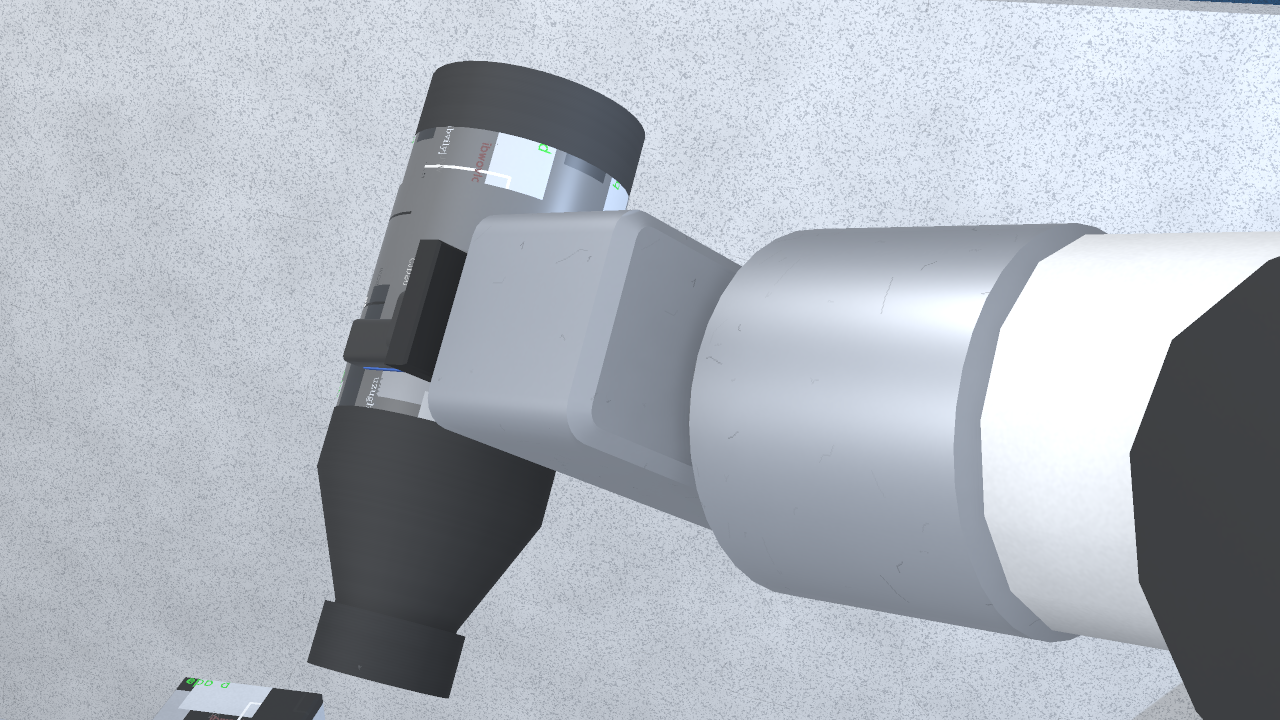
viewer distance to the bottle at pixel (383, 442): 32.6 centimeters
viewer distance to the spot at pixel (1116, 273): 22.3 centimeters
viewer distance to the spot at pixel (442, 283): 27.9 centimeters
